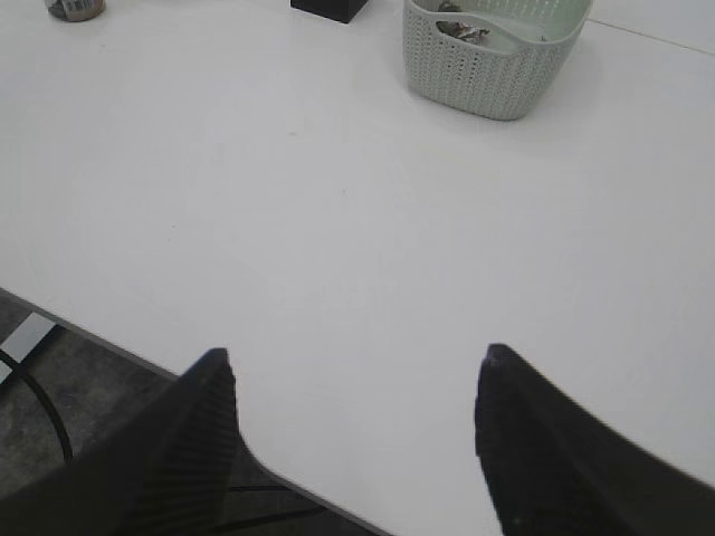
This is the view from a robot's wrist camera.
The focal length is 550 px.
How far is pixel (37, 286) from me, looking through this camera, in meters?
0.382 meters.
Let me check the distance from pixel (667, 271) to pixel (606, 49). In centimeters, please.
29.7 centimeters.
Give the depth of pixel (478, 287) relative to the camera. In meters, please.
0.404 meters.
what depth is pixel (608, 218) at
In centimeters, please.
45.2 centimeters.
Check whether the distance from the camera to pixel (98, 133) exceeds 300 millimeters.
Yes.
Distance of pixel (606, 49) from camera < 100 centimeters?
Yes.
